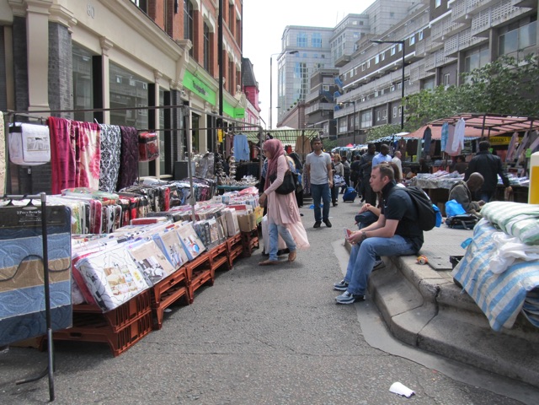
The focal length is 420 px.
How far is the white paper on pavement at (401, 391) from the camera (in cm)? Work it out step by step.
Edges: (390, 385), (414, 395)
Actual span ≈ 17.7 cm
Span in pixels = √((414 − 390)² + (395 − 385)²) = 26 px
Depth = focal length × actual span ÷ span in pixels = 420 × 17.7 ÷ 26 = 285.9 cm
